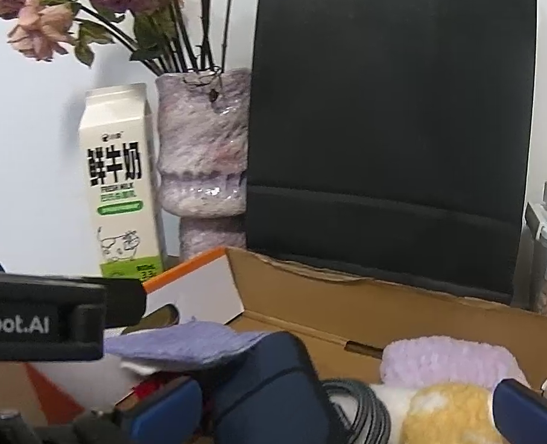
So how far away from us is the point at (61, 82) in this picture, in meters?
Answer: 0.692 meters
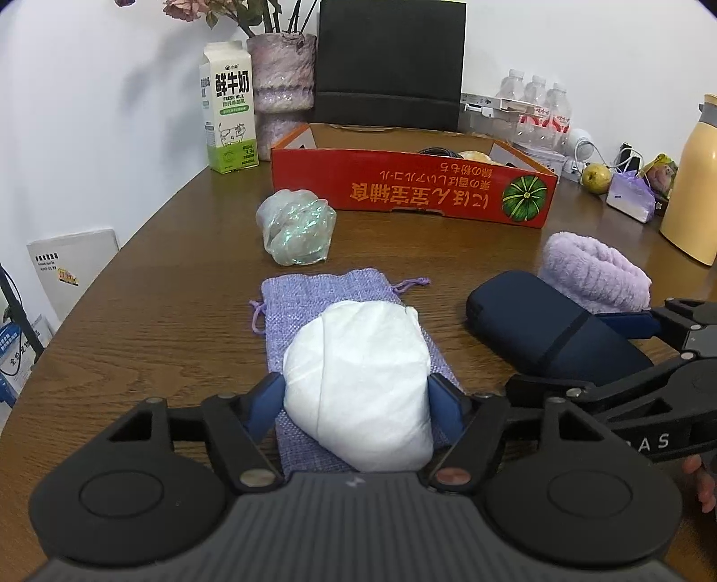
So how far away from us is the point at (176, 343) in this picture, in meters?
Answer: 0.192 meters
